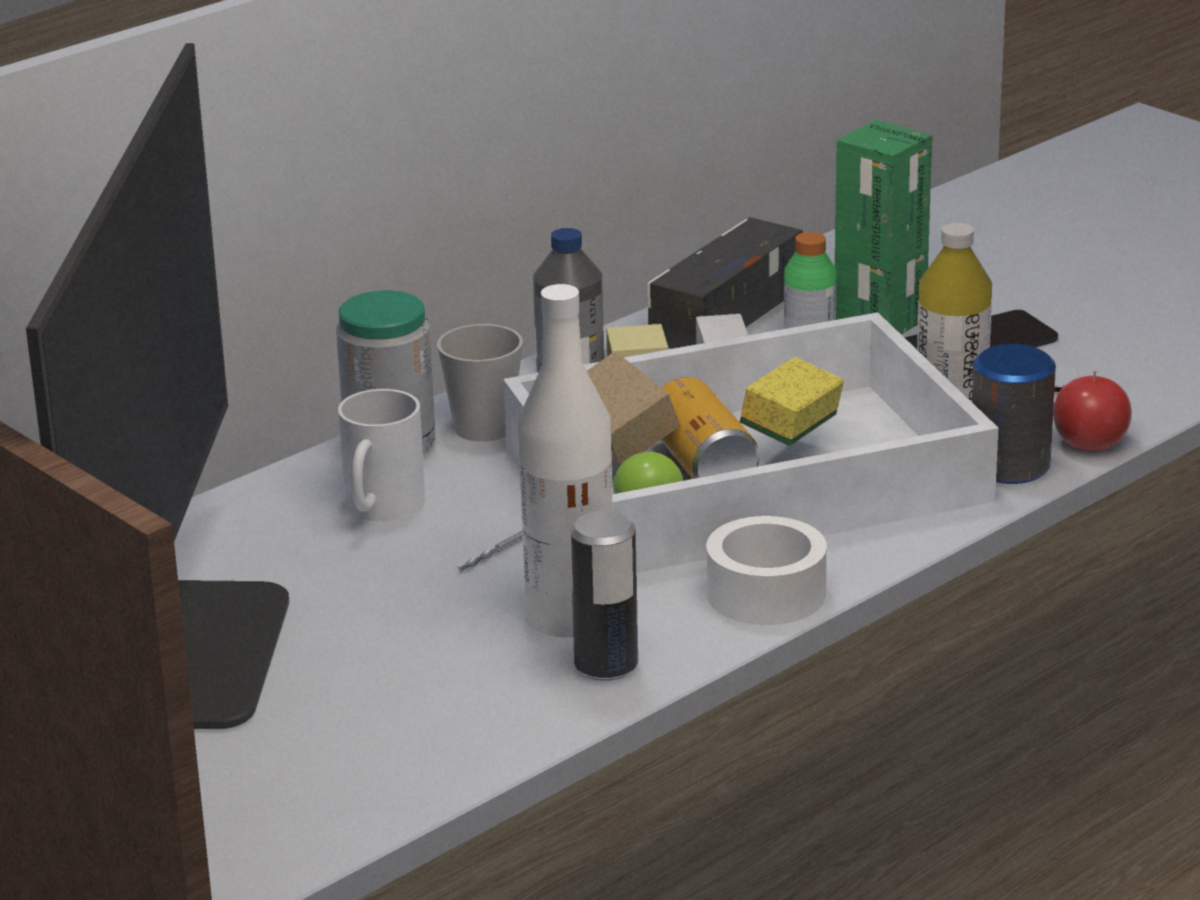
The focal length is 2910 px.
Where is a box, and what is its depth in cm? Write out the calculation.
Position in the image: (723, 280)
Edges: (705, 246), (753, 321)
Size in pixels = √((753 − 705)² + (321 − 246)²) = 89 px
Real size ≈ 9.1 cm
Depth = focal length × real size ÷ size in pixels = 2910 × 9.1 ÷ 89 = 297.5 cm
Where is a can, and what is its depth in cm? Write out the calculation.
Position in the image: (1017, 407)
Edges: (1009, 483), (1015, 344)
Size in pixels = √((1015 − 1009)² + (483 − 344)²) = 139 px
Real size ≈ 12.6 cm
Depth = focal length × real size ÷ size in pixels = 2910 × 12.6 ÷ 139 = 263.8 cm
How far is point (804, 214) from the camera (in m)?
3.48
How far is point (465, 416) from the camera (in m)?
2.74
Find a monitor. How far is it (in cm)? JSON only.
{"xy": [155, 376], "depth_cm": 233.1}
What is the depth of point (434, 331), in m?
3.12
